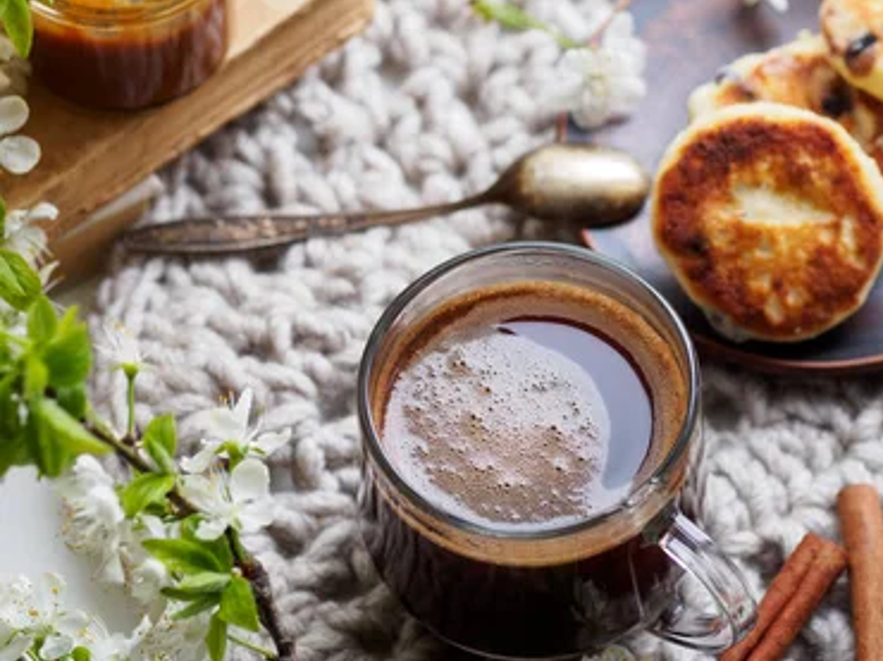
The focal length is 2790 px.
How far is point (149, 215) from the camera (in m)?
0.739
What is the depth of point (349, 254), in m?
0.734
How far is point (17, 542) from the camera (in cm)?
69.8
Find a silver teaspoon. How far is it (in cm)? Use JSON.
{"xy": [516, 187], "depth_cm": 73.3}
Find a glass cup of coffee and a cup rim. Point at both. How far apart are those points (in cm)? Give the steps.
Glass cup of coffee: pixel (540, 459), depth ≈ 64.9 cm
Cup rim: pixel (490, 526), depth ≈ 62.9 cm
Gap in the image plane ≈ 1.7 cm
Depth gap = 64.9 - 62.9 = 2.0 cm
Distance = √(gap in the image plane² + depth gap²) = √(1.7² + 2.0²) = 2.6 cm
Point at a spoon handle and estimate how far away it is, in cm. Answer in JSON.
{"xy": [273, 230], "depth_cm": 73.4}
